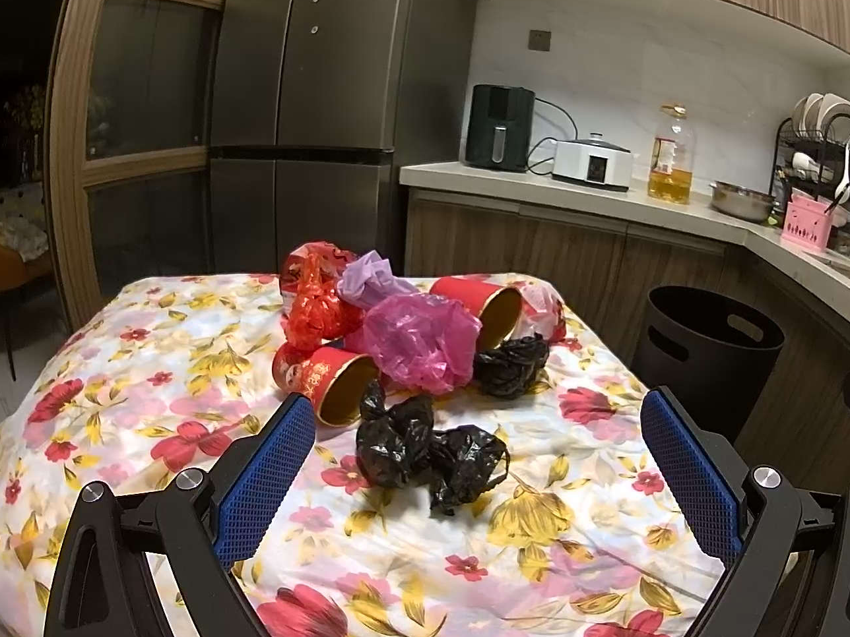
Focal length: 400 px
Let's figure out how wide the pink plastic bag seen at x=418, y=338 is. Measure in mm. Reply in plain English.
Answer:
Close to 102 mm.
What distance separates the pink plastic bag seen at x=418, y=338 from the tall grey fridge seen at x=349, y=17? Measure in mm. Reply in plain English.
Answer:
Estimated: 950 mm.
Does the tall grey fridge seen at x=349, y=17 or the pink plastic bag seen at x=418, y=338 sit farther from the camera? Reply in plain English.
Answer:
Probably the tall grey fridge.
